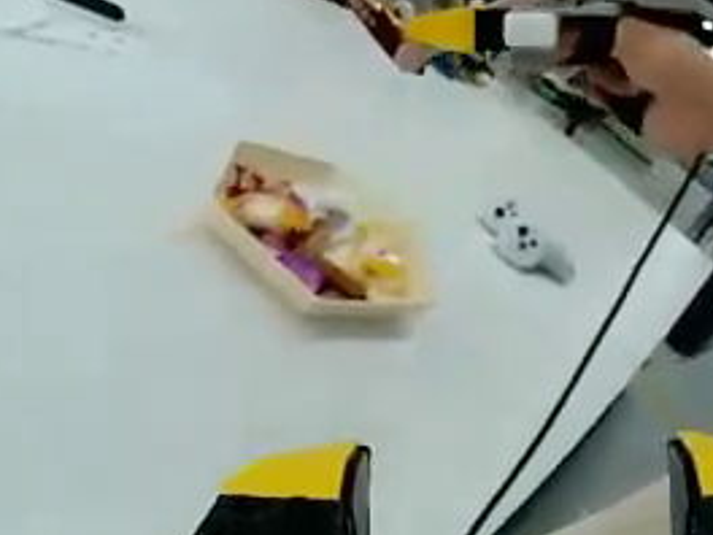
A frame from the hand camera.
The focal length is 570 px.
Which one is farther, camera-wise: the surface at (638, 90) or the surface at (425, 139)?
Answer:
The surface at (425, 139).
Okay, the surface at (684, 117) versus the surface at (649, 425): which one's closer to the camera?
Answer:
The surface at (684, 117).
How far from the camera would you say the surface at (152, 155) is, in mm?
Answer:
Approximately 468 mm.
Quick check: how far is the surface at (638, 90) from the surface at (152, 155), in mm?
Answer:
Approximately 387 mm.
